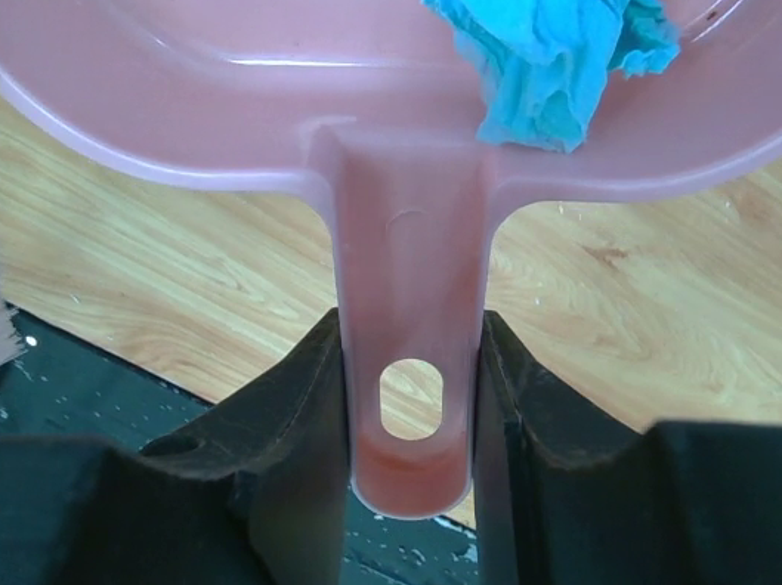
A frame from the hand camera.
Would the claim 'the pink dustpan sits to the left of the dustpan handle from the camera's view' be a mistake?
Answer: no
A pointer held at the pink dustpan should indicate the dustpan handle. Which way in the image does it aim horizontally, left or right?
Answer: right
